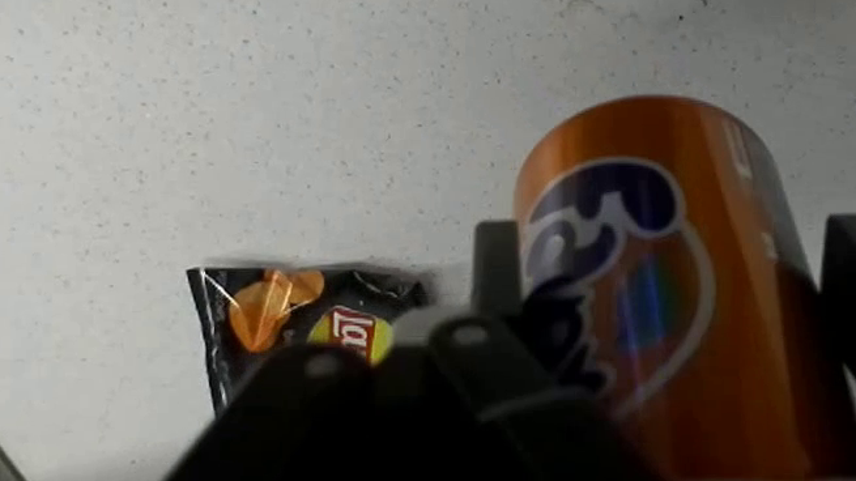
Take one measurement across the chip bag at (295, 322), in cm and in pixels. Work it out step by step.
True size ≈ 15.2 cm
Endpoints: (204, 341), (426, 297)
Apparent size = √((426 − 204)² + (341 − 297)²) = 226 px
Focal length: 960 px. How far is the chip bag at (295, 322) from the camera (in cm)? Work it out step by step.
Distance from the camera = focal length × true size / apparent size = 960 × 15.2 / 226 = 64.6 cm
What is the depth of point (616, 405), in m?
0.13
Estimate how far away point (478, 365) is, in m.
0.12
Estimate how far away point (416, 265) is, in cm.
66.4
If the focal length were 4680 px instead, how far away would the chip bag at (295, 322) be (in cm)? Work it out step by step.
Distance from the camera = focal length × true size / apparent size = 4680 × 15.2 / 226 = 314.8 cm
